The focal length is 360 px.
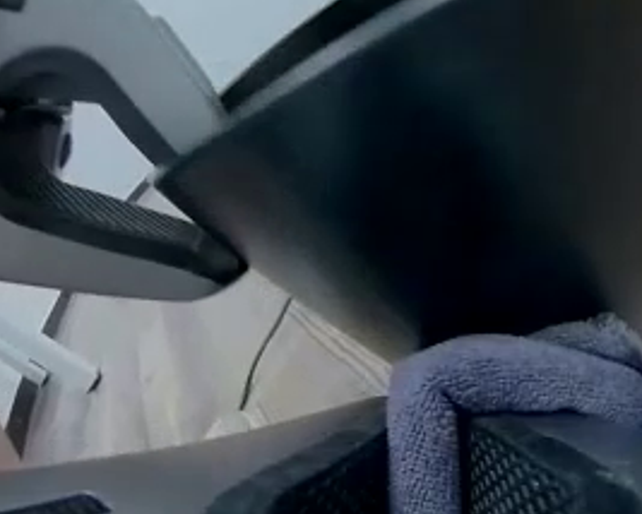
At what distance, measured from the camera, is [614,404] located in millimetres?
76

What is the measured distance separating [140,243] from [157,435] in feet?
1.86

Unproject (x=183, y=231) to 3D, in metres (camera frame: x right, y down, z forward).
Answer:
(-0.045, -0.008, 0.124)

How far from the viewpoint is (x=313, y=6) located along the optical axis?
3075 mm

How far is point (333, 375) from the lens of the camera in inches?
14.69

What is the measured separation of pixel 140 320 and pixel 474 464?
3.363 ft

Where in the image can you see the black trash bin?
[539, 90]

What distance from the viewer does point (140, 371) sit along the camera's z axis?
76.1 centimetres

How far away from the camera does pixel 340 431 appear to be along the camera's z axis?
0.296 feet

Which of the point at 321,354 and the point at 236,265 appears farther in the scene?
the point at 321,354

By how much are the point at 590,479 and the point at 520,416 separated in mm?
32

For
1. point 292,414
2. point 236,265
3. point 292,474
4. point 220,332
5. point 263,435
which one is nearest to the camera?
point 292,474

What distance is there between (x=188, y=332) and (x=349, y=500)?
668mm

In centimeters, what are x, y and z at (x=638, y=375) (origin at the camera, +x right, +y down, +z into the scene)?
(8.9, 3.9, 7.8)

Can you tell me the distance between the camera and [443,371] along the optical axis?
88 mm

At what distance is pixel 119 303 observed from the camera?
126.3 cm

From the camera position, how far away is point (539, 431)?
0.07 meters

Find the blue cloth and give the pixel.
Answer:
(513, 378)

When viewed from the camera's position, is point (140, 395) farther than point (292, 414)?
Yes
